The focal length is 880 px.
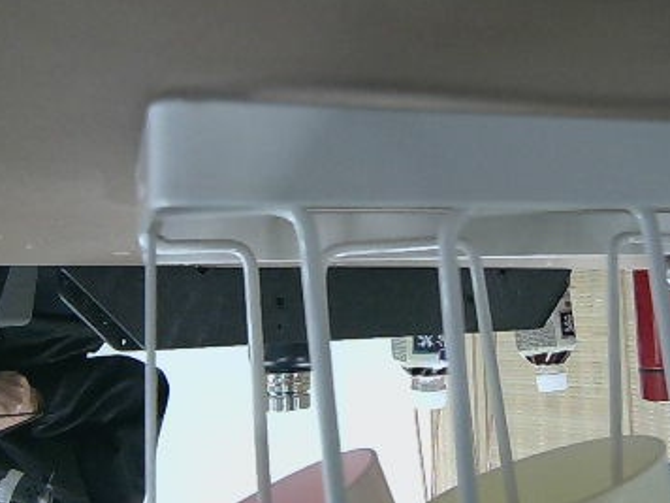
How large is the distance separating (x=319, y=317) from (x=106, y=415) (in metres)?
1.430

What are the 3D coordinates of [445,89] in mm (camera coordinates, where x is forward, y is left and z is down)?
(121, -15, -23)

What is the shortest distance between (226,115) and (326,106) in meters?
0.014

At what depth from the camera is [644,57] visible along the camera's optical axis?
10.5 centimetres

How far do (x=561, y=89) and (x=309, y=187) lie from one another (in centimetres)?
3.8

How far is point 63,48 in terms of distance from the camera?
0.102m

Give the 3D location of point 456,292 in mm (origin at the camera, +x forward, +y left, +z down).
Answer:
(150, -21, 7)

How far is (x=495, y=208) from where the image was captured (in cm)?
12.8

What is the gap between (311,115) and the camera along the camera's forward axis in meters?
0.121

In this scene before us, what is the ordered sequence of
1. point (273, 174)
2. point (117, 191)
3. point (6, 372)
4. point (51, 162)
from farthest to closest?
point (6, 372), point (117, 191), point (51, 162), point (273, 174)

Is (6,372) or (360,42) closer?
(360,42)

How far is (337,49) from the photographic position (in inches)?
4.04

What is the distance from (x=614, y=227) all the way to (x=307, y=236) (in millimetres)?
149

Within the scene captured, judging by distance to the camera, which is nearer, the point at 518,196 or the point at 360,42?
the point at 360,42

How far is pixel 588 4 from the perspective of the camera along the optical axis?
0.087 m

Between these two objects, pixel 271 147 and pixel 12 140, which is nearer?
pixel 271 147

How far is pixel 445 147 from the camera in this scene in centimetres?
12.5

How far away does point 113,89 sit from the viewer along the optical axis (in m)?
0.120

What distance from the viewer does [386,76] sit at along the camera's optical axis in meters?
0.114

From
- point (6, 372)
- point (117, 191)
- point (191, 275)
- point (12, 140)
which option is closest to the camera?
point (12, 140)

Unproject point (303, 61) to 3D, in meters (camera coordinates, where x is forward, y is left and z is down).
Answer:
(0.107, 0.004, -0.023)
